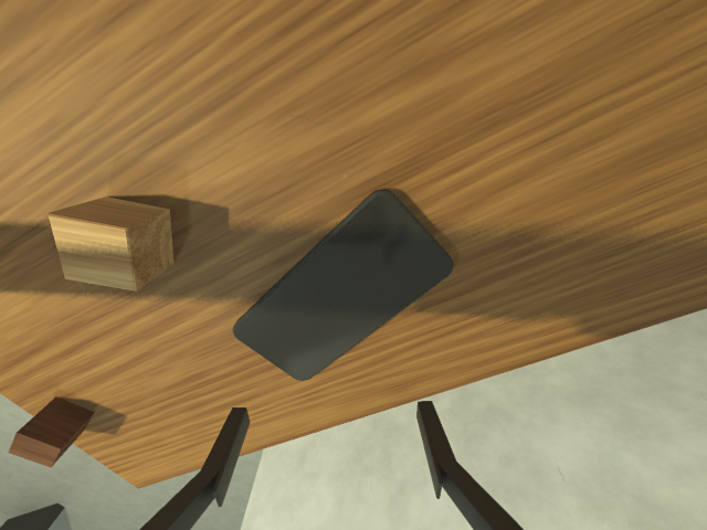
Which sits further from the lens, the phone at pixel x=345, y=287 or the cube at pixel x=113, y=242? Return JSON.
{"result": "phone"}
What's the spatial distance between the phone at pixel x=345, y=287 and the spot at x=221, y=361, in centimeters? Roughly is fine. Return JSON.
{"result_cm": 13}
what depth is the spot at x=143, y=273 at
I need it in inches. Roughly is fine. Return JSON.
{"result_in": 6}
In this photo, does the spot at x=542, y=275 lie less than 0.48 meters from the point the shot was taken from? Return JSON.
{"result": true}
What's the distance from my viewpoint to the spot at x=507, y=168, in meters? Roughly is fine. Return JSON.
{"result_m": 0.17}
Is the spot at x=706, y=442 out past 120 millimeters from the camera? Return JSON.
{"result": true}
